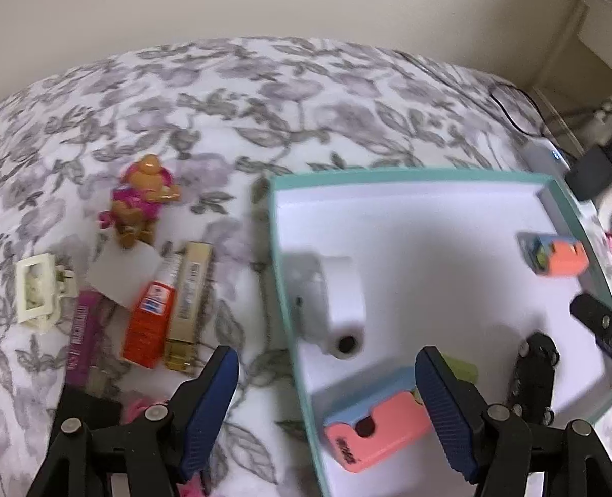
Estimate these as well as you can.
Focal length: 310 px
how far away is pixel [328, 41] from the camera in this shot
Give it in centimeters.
38.9
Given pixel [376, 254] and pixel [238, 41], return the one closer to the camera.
pixel [376, 254]
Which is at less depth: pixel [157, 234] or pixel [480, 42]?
pixel [157, 234]
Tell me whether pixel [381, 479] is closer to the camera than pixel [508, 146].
Yep.
